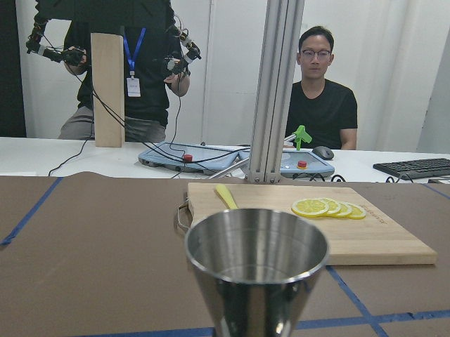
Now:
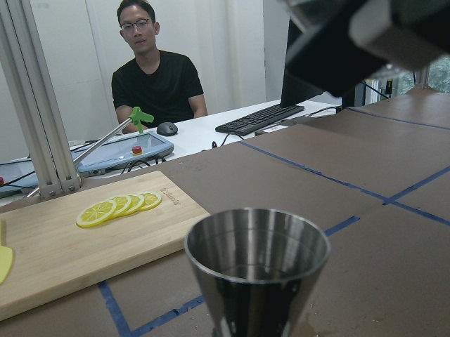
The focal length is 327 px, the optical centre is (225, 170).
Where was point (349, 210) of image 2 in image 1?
out of view
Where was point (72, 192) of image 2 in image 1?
[272, 183]
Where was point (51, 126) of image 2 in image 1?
[277, 125]
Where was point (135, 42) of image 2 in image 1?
[309, 68]
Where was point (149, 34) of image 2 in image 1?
[324, 64]
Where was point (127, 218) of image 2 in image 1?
[337, 220]
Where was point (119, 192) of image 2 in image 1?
[320, 195]
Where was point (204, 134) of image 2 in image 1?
[361, 167]
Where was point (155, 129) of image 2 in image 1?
[311, 150]
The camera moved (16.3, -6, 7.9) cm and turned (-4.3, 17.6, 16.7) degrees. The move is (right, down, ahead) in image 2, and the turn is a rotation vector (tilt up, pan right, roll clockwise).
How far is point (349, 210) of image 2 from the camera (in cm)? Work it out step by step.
In image 1: out of view, so can't triangulate
Depth: about 47.1 cm
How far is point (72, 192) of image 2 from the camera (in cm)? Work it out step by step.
In image 1: (272, 183)
Lens distortion: small
With the camera's turn undone = (272, 183) rotated by (4.3, -17.6, -16.7) degrees = (170, 159)
Parallax in x = 170 - 72 = 98 px
Pixels from centre = 170 - 225 = -55 px
Depth = (focal length * move right - pixels from centre * move ahead) / parallax = (327 * 16.3 - (-55) * 7.9) / 98 = (5330.1 - (-434.5)) / 98 = 5764.6 / 98 = 58.8 cm
